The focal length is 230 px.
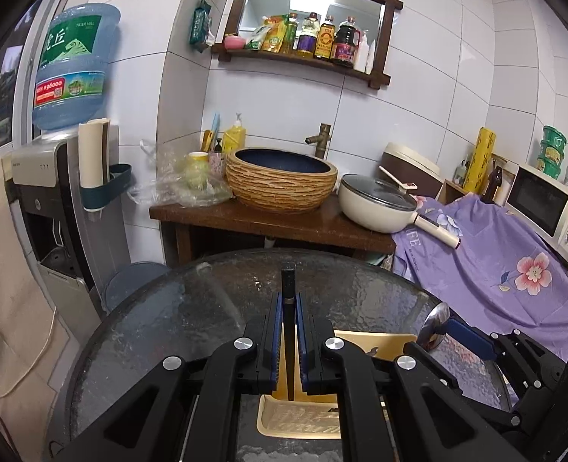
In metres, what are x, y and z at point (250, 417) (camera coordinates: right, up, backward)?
(-0.044, -0.232, -0.218)

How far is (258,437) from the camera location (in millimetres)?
195

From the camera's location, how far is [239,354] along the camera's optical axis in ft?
0.230

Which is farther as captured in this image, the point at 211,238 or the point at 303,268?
the point at 211,238

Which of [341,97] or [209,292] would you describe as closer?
[209,292]

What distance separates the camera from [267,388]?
0.205 ft

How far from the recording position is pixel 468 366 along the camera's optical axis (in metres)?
0.292

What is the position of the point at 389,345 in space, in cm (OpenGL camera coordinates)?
(10.2, -11.0, -18.7)

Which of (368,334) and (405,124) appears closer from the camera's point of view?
(368,334)

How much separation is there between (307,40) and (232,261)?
872mm

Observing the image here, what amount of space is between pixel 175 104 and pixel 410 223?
0.893 metres

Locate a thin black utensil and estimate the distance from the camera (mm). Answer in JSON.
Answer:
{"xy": [290, 288], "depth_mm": 123}

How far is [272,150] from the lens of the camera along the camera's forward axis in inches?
36.17

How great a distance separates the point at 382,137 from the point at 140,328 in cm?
114.1

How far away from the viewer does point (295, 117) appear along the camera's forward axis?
93.9cm

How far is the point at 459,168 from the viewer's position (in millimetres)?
977

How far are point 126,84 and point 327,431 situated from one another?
0.930m

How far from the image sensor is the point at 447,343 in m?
0.352
